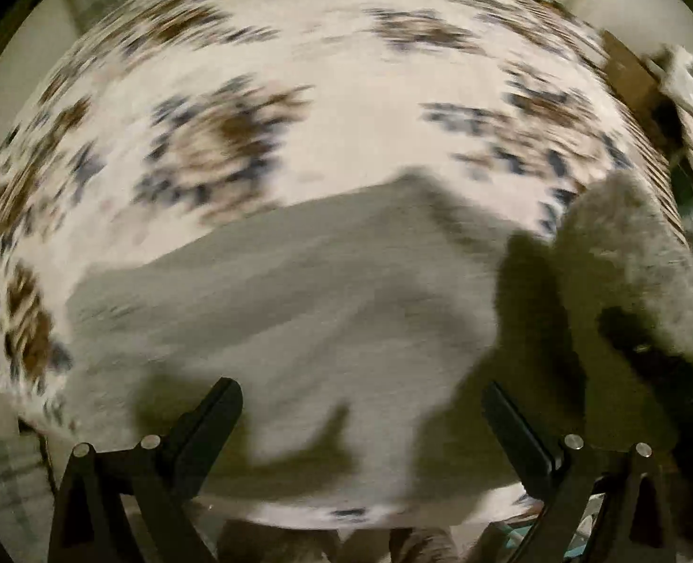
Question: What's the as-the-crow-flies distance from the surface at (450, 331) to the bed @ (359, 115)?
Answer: 8.5 inches

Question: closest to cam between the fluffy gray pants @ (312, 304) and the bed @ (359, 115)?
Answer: the fluffy gray pants

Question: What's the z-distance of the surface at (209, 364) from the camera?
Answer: 7.1 inches

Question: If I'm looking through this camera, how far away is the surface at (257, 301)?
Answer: 7.4 inches

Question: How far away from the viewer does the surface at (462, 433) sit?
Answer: 7.1 inches

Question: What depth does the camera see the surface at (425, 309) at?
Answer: 7.7 inches

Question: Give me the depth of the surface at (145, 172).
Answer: 8.9 inches

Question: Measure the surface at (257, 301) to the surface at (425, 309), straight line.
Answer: 4.5 inches

